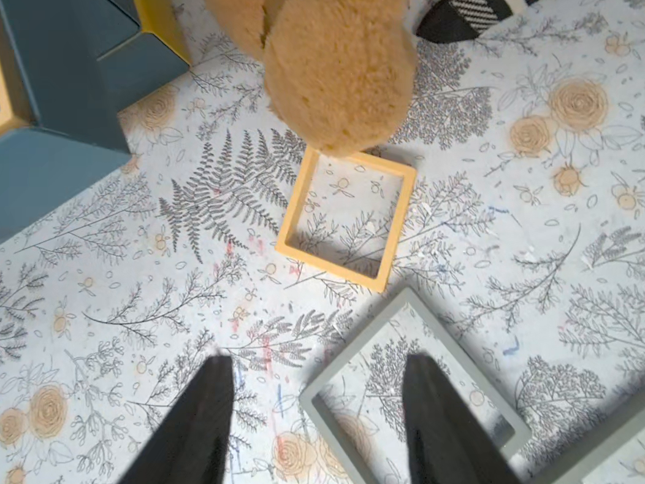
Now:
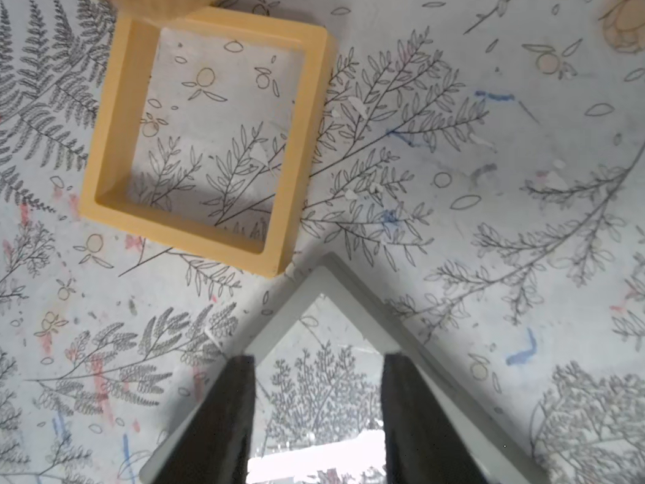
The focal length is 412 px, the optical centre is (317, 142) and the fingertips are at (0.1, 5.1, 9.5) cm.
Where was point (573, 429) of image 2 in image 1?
[538, 393]
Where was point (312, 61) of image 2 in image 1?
[407, 183]
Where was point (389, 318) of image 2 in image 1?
[440, 324]
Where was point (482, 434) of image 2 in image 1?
[488, 394]
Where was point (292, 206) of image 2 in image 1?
[391, 257]
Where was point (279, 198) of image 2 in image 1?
[386, 251]
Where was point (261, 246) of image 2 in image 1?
[375, 276]
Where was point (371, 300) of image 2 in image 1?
[430, 314]
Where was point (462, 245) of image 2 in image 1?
[480, 287]
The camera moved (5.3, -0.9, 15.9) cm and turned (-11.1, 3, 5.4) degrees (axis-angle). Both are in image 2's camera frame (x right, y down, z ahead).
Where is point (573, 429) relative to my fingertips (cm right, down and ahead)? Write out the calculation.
Same point in image 1: (538, 393)
Lens distortion: small
Corrected for the turn = (538, 393) rotated by (11.1, -3, -5.4) degrees = (510, 272)
Disparity in y = 272 - 429 = -157 px
Pixels from centre = 272 - 142 = 130 px
Depth = (focal length * move down - pixels from centre * move ahead) / disparity = (412 * (-0.9) - 130 * 15.9) / (-157) = (-370.8 - 2067) / (-157) = -2437.8 / (-157) = 15.5 cm
Right of the camera ~ 9.7 cm
Down from the camera ~ 10.1 cm
From the fingertips = (right, down, depth) - fingertips = (9.7, 10.1, 15.5) - (0.1, 5.1, 9.5) = (9.6, 5.0, 6.0) cm
Between the fingers? no
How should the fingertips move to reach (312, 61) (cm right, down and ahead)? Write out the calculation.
Same point in image 1: (407, 183)
Lens distortion: small
Corrected for the turn = (407, 183) rotated by (11.1, -3, -5.4) degrees = (384, 95)
Disparity in x = 384 - 312 = 72 px
Pixels from centre = 384 - 317 = 67 px
Depth = (focal length * move right - pixels from centre * move ahead) / disparity = (412 * 5.3 - 67 * 15.9) / 72 = (2183.6 - 1065.3) / 72 = 1118.3 / 72 = 15.5 cm
Right of the camera ~ -0.2 cm
Down from the camera ~ -2.8 cm
From the fingertips = (right, down, depth) - fingertips = (-0.2, -2.8, 15.5) - (0.1, 5.1, 9.5) = (-0.3, -7.9, 6.0) cm
Between the fingers? no
